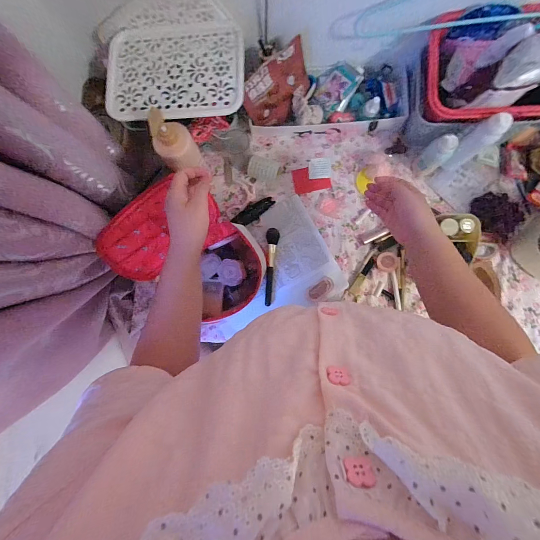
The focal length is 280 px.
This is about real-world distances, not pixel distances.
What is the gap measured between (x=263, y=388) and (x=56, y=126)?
44.0 cm

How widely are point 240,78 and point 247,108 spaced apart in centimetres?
9.4

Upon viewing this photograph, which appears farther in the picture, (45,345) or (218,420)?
(45,345)

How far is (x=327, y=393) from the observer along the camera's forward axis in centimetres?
18.8

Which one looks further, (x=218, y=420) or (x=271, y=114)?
(x=271, y=114)

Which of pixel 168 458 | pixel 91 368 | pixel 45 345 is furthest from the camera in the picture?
pixel 91 368

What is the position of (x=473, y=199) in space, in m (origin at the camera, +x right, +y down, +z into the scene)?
(0.428, -0.148, 0.585)

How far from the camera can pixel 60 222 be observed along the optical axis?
36.4 centimetres

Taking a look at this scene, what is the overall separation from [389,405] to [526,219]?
0.623 meters

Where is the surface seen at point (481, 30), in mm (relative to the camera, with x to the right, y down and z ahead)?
(362, -410, 478)

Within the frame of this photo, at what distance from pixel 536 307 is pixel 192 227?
2.293 ft

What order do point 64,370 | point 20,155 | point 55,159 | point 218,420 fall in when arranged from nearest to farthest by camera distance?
1. point 218,420
2. point 20,155
3. point 55,159
4. point 64,370

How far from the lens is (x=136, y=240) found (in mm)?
471

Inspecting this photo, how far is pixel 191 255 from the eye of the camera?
0.359 metres

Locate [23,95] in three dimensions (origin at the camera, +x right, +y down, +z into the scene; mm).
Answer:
(-292, -207, 330)

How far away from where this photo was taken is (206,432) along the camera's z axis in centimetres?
18.0

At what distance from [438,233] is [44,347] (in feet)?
2.040

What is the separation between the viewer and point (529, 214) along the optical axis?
0.573 meters

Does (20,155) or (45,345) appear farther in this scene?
(45,345)

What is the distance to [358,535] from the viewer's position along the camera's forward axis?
129 millimetres

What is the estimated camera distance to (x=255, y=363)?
0.226 metres

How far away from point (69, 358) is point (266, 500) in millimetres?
538

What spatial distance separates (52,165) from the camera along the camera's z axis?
370mm
